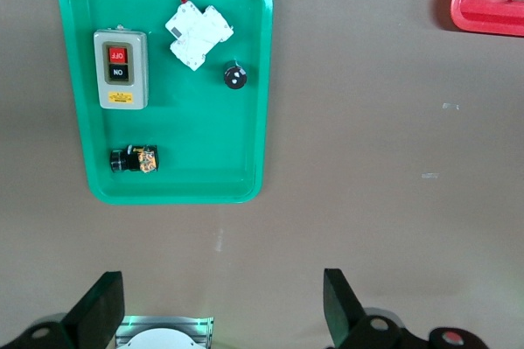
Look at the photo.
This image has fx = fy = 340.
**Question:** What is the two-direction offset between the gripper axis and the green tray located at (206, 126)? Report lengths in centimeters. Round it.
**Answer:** left 5 centimetres, up 6 centimetres

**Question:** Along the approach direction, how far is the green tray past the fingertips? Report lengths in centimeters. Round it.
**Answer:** roughly 36 centimetres

